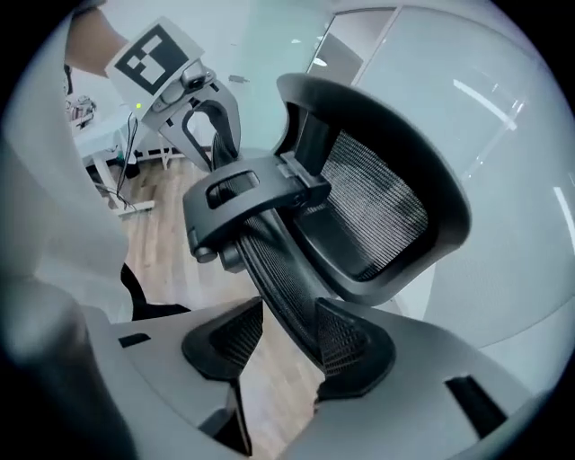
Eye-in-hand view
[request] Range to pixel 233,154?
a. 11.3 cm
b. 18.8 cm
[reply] b
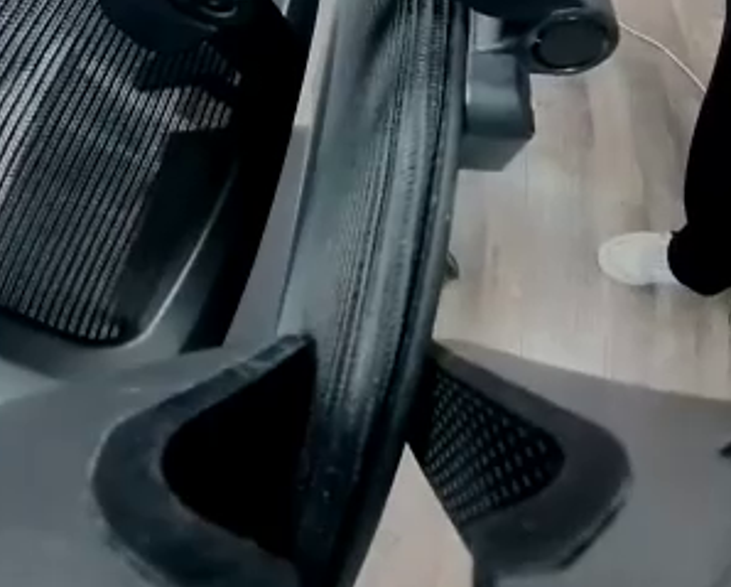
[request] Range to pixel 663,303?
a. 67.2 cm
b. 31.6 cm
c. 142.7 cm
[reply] a
